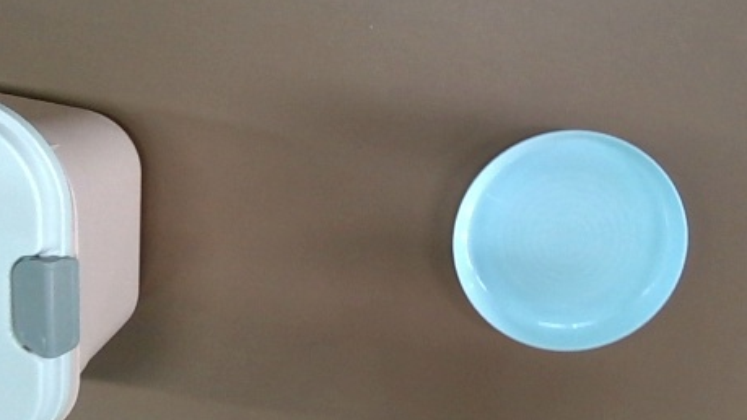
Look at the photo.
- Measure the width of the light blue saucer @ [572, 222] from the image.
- 185 mm
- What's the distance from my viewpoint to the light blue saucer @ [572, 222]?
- Depth: 512 mm.
